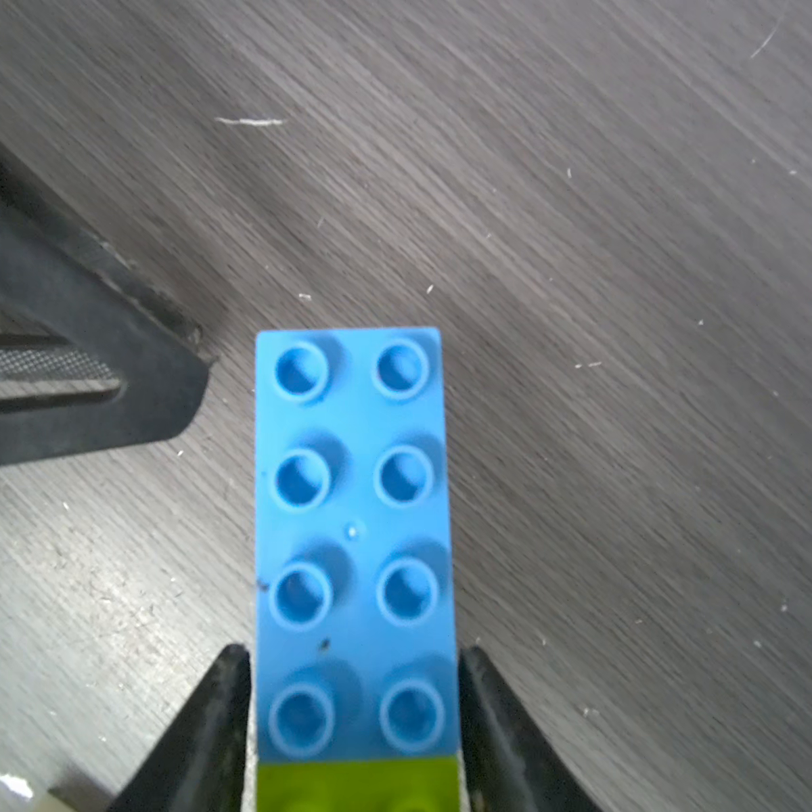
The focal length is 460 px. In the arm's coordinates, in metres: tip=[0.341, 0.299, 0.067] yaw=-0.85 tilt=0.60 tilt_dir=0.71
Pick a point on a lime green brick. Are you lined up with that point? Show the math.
Lime green brick: at (402, 785)
Going straight down, the gripper lands at: (399, 671)
Offset right in the image ≈ -0.001 m
Offset up in the image ≈ -0.007 m
Image right, in the arm's axes = (cos(yaw), sin(yaw)) = (cos(-0.85), sin(-0.85)) = (0.660, -0.751)
Image up, in the arm's axes = (-sin(yaw), cos(yaw)) = (0.751, 0.660)
Move = offset right × image right + offset up × image up = -0.001 × (0.660, -0.751) + (-0.007) × (0.751, 0.660) = (-0.006, -0.004) m
New position = tip + move = (0.341, 0.299) + (-0.006, -0.004) = (0.335, 0.295) m
Length of the move = √((-0.006)² + (-0.004)²) = 0.007 m
Lined up (within 0.02 m)? 0.007 < 0.02, so yes
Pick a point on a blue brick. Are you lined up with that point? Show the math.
Blue brick: at (357, 683)
Going straight down, the gripper lands at: (399, 671)
Offset right in the image ≈ -0.008 m
Offset up in the image ≈ 0.007 m (measured in the arm's xy plane; from this camera angle, the point appears below the landing spot)
Image right, in the arm's axes = (cos(yaw), sin(yaw)) = (cos(-0.85), sin(-0.85)) = (0.660, -0.751)
Image up, in the arm's axes = (-sin(yaw), cos(yaw)) = (0.751, 0.660)
Move = offset right × image right + offset up × image up = -0.008 × (0.660, -0.751) + 0.007 × (0.751, 0.660) = (0.000, 0.011) m
New position = tip + move = (0.341, 0.299) + (0.000, 0.011) = (0.341, 0.310) m
Length of the move = √(0.000² + 0.011²) = 0.011 m
Lined up (within 0.02 m)? 0.011 < 0.02, so yes
